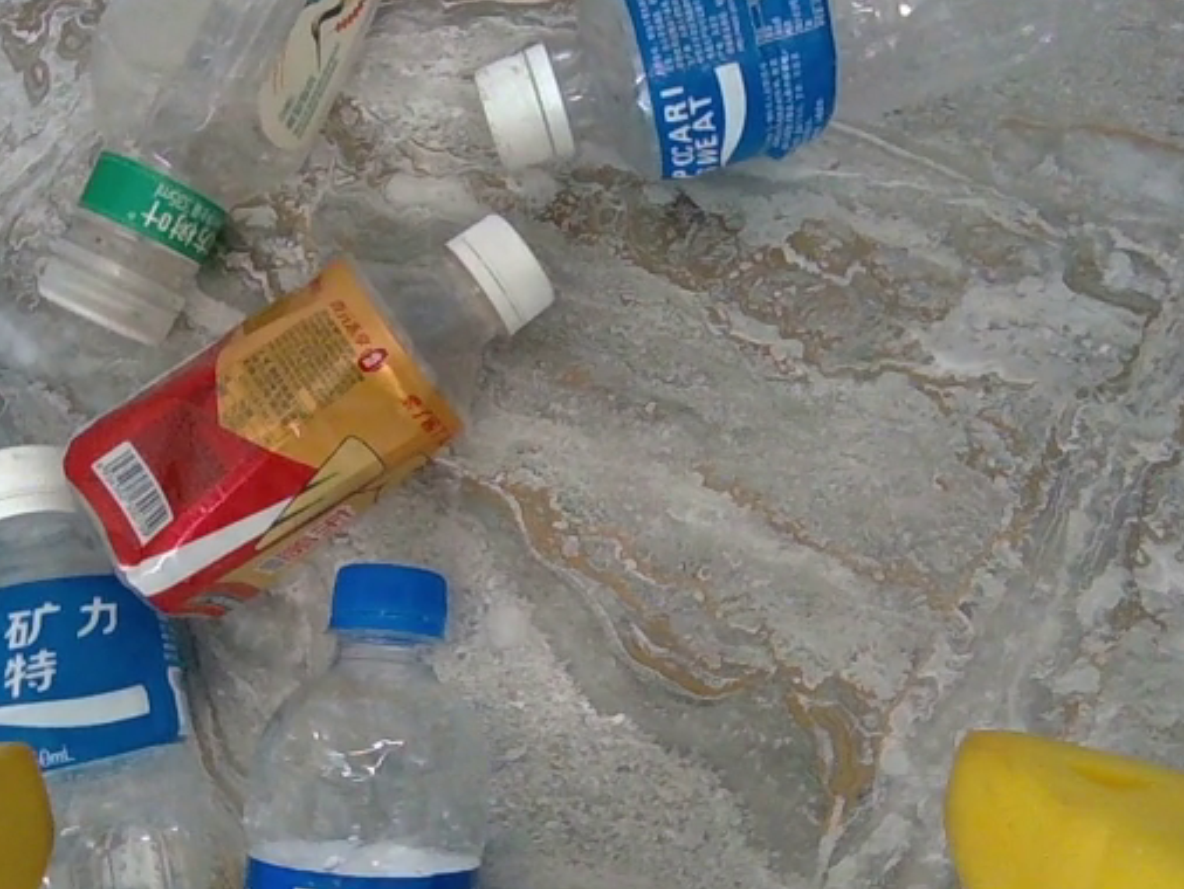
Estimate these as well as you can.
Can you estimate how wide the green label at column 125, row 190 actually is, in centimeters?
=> about 2 cm
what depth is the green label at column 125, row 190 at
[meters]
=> about 0.26 m
